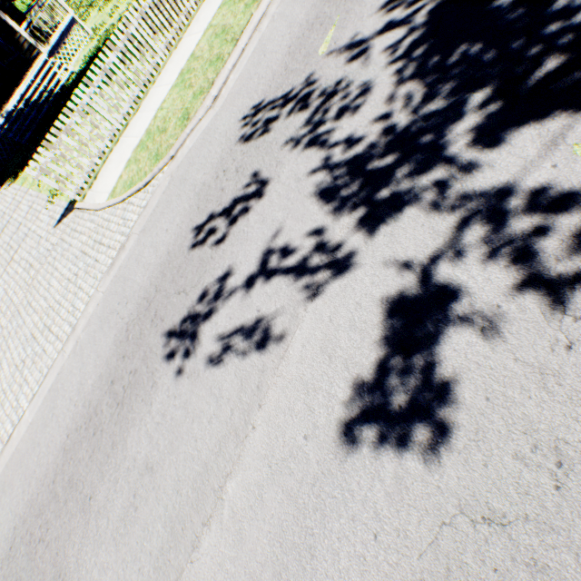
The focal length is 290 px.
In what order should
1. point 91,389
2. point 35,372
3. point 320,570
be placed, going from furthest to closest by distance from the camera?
point 35,372 → point 91,389 → point 320,570

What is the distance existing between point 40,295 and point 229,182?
5.84 metres

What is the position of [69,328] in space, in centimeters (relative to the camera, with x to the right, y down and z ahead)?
(-449, 77, 590)

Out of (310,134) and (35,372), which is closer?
(310,134)

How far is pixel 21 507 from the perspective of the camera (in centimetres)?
470

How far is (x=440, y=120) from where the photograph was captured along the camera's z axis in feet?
11.3

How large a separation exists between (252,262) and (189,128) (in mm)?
4119

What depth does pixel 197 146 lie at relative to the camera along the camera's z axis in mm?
5988

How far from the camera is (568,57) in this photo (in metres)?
2.99

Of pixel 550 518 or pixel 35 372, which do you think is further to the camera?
pixel 35 372

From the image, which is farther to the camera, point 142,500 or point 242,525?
point 142,500

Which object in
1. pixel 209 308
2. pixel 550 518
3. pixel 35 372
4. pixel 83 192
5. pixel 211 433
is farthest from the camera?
pixel 83 192

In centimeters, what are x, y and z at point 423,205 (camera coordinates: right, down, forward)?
(146, -93, 319)

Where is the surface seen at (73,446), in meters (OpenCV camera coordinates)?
(-3.44, 2.46, 4.60)

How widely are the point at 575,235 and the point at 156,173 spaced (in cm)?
694

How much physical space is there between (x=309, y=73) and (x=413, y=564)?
6554 millimetres

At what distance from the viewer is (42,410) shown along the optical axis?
5.36m

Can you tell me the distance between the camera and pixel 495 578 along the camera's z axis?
2002 mm

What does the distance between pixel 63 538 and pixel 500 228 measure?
21.8 ft

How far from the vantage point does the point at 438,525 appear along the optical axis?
2.23 m

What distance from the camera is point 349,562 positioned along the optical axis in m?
2.42

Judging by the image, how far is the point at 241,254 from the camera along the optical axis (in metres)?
4.28

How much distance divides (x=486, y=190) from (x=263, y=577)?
4285 millimetres
